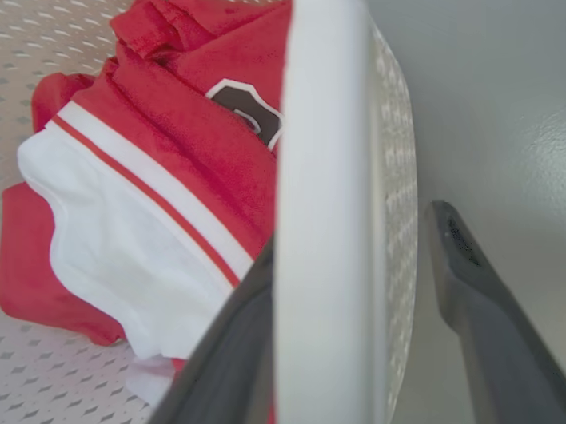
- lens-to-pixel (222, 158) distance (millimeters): 162
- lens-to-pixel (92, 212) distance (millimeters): 184
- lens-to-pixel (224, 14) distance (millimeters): 172
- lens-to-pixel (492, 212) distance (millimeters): 176
